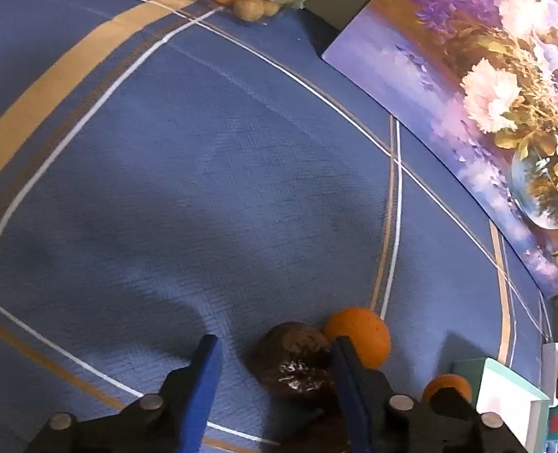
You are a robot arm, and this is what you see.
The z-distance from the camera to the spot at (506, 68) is 21.9 cm.
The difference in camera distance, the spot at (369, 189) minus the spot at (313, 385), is 10.0 cm.
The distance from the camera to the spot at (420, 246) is 22.8 cm.
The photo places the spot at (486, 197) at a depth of 33.1 cm.
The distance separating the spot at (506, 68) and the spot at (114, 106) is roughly 33.3 cm.
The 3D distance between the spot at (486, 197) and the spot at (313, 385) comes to 34.4 cm.
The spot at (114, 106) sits 14.1 cm from the camera.
